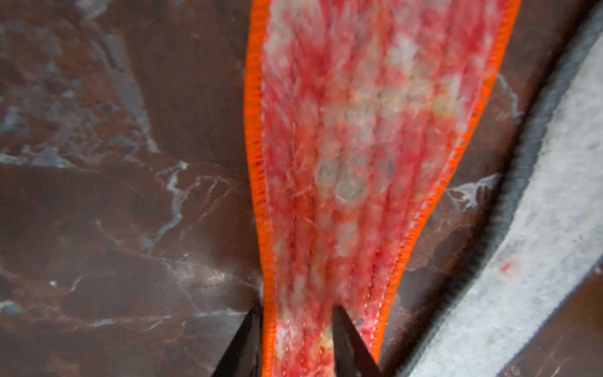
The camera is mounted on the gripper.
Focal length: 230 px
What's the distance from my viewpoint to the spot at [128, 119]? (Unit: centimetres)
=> Approximately 6.8 cm.
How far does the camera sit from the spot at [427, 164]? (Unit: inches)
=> Roughly 2.9 in.
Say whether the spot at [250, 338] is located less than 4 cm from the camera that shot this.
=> No
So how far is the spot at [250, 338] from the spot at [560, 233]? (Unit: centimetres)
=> Somewhere around 12.6 cm.
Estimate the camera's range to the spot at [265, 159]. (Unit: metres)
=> About 0.067 m.
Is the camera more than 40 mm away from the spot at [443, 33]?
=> Yes
